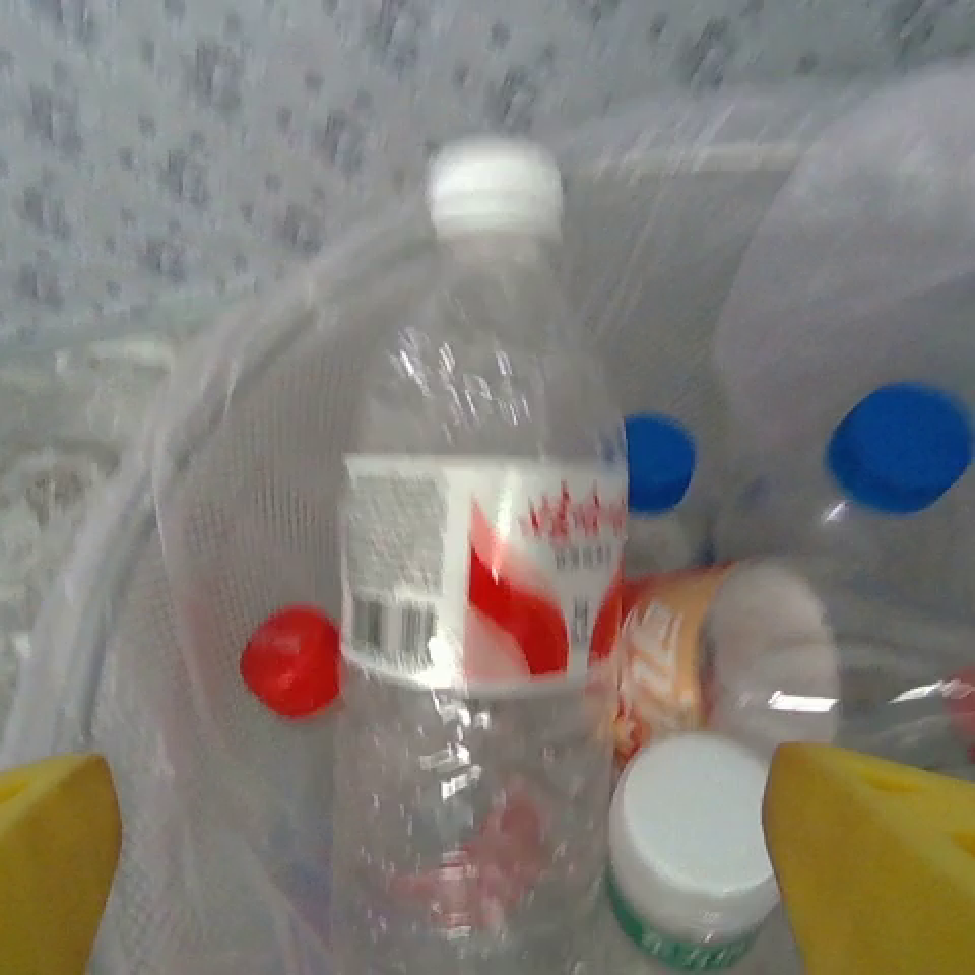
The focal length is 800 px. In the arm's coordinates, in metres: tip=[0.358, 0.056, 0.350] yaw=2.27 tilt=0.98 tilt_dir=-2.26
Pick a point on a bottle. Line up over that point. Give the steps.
Bottle: at (486, 482)
Going straight down, the gripper lands at: (632, 897)
Offset right in the image ≈ -0.001 m
Offset up in the image ≈ 0.067 m
Image right, in the arm's axes = (cos(yaw), sin(yaw)) = (cos(2.27), sin(2.27)) = (-0.644, 0.765)
Image up, in the arm's axes = (-sin(yaw), cos(yaw)) = (-0.765, -0.644)
Move = offset right × image right + offset up × image up = -0.001 × (-0.644, 0.765) + 0.067 × (-0.765, -0.644) = (-0.051, -0.044) m
Target = tip + move = (0.358, 0.056) + (-0.051, -0.044) = (0.307, 0.012) m
Length of the move = √((-0.051)² + (-0.044)²) = 0.067 m
Lined up before moving (within 0.02 m)? 0.067 ≥ 0.02, so no
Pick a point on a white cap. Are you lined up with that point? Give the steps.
White cap: at (492, 183)
Going straight down, the gripper lands at: (632, 897)
Offset right in the image ≈ 0.006 m (measured parallel to the ground, though from here the point appears left of the landing spot)
Offset up in the image ≈ 0.145 m
Image right, in the arm's axes = (cos(yaw), sin(yaw)) = (cos(2.27), sin(2.27)) = (-0.644, 0.765)
Image up, in the arm's axes = (-sin(yaw), cos(yaw)) = (-0.765, -0.644)
Move = offset right × image right + offset up × image up = 0.006 × (-0.644, 0.765) + 0.145 × (-0.765, -0.644) = (-0.115, -0.089) m
Target = tip + move = (0.358, 0.056) + (-0.115, -0.089) = (0.243, -0.033) m
Length of the move = √((-0.115)² + (-0.089)²) = 0.145 m
Lined up (within 0.02 m)? 0.145 ≥ 0.02, so no
